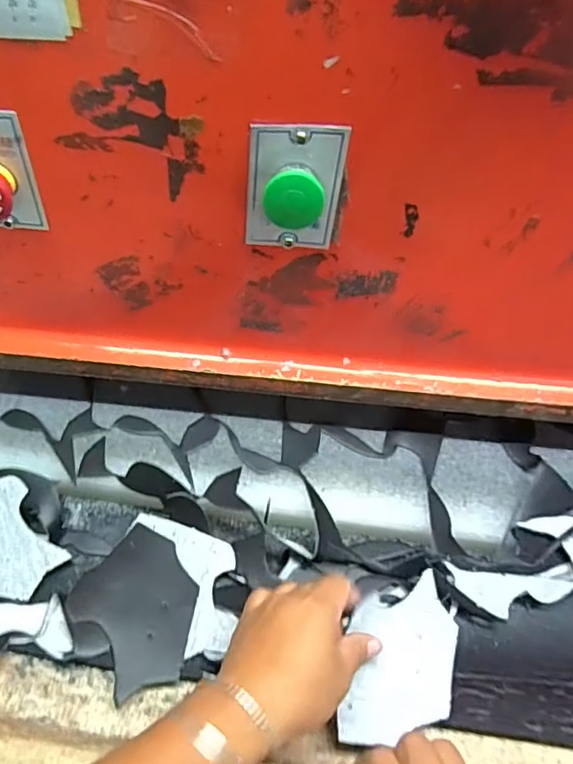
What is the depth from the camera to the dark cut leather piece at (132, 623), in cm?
46.5
